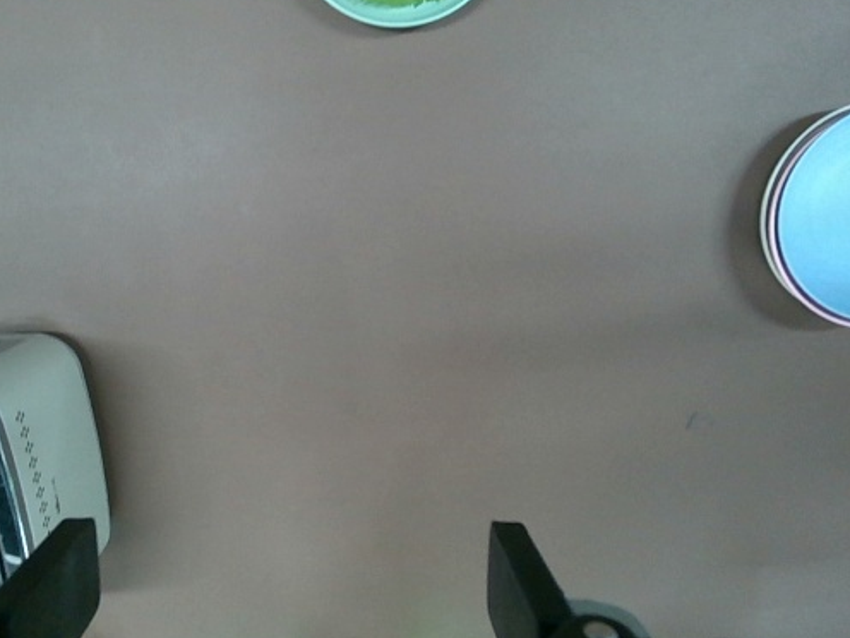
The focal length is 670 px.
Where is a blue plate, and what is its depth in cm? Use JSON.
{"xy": [835, 220], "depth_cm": 61.5}
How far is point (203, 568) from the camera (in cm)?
71.9
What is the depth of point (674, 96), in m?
0.62
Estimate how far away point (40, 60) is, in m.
0.62
